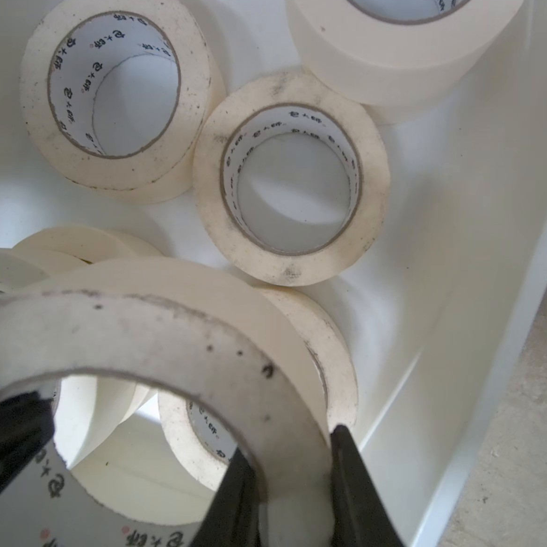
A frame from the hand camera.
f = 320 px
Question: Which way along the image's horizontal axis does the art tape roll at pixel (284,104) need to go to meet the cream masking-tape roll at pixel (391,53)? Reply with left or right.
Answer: right

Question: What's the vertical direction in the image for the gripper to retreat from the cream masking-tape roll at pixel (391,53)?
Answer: down

